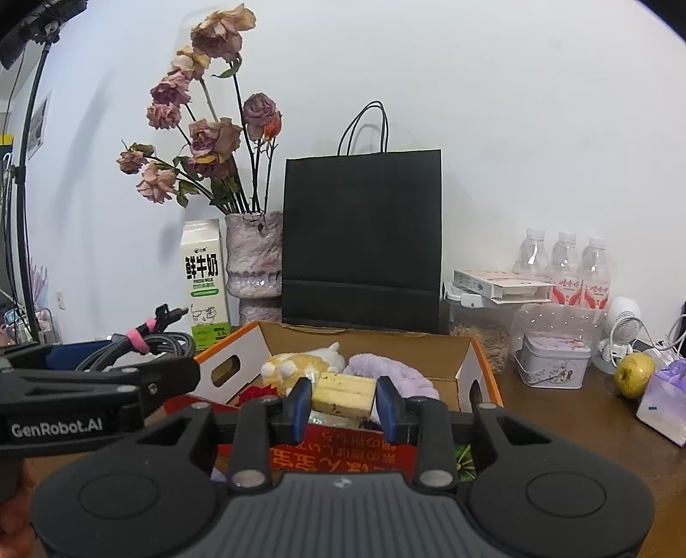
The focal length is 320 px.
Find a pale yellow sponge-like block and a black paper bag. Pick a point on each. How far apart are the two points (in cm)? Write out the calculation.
Pale yellow sponge-like block: at (341, 384), depth ~ 14.4 cm
Black paper bag: at (362, 241), depth ~ 46.5 cm
Offset across the image ~ 13.9 cm
Depth offset = 46.5 - 14.4 = 32.1 cm
Total distance = sqrt(offset across the image**2 + depth offset**2) = sqrt(13.9**2 + 32.1**2) = 35.0 cm
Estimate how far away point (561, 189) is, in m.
0.433
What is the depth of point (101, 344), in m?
0.174
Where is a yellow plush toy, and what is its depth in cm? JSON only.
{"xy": [296, 363], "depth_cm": 33.9}
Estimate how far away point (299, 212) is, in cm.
48.8
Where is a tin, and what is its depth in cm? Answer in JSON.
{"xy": [553, 361], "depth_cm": 38.5}
